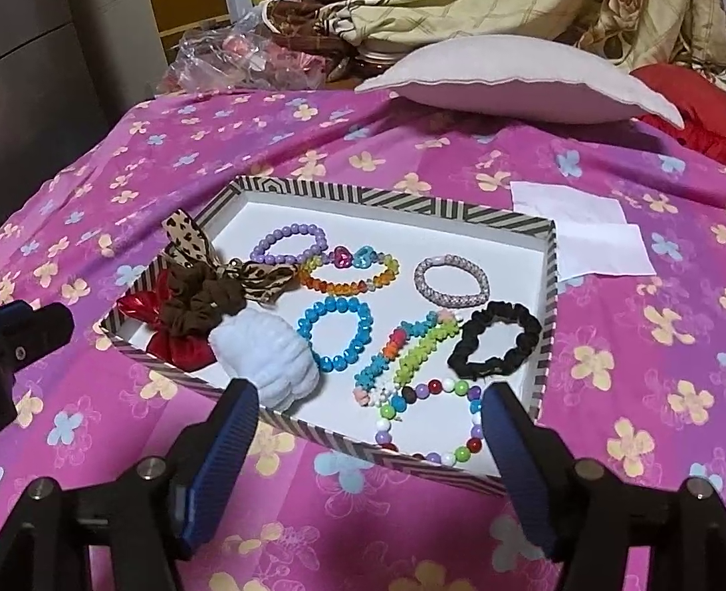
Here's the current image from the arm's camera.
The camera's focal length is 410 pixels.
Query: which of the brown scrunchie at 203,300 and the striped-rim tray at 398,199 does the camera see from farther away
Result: striped-rim tray
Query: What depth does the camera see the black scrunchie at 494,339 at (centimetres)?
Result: 28.7
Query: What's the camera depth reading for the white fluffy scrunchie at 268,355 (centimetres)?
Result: 24.8
